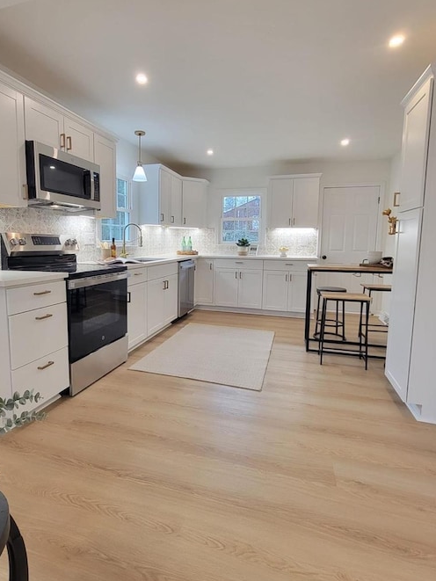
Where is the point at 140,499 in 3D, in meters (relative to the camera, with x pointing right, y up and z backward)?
(-0.37, -0.98, -1.53)

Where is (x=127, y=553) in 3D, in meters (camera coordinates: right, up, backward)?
(-0.36, -1.03, -1.28)

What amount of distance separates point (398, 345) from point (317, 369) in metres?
0.82

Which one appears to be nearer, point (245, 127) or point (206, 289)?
point (245, 127)

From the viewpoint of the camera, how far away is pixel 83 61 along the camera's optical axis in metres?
2.33

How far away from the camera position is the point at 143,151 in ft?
15.2

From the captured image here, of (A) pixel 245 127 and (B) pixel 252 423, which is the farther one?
(A) pixel 245 127

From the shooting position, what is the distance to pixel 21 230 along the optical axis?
2.53m

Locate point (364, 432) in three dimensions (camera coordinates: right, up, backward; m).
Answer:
(0.94, -0.91, -2.14)

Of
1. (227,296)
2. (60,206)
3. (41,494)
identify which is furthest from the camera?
(227,296)

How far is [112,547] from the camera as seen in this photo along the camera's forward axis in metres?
1.30

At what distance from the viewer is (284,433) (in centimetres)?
209

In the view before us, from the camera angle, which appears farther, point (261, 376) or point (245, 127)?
point (245, 127)

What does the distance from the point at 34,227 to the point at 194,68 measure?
190 cm

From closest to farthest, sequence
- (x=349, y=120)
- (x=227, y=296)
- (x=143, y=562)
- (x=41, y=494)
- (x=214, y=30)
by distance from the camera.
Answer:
1. (x=143, y=562)
2. (x=41, y=494)
3. (x=214, y=30)
4. (x=349, y=120)
5. (x=227, y=296)

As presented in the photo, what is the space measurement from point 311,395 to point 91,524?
1.78 metres

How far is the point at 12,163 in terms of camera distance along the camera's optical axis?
2147 millimetres

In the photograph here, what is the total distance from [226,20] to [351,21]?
790mm

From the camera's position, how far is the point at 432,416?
7.48 ft

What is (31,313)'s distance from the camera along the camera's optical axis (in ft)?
6.58

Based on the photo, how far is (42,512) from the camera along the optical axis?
4.74 ft

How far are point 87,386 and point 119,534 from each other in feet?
4.78

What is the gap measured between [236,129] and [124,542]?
13.1 ft
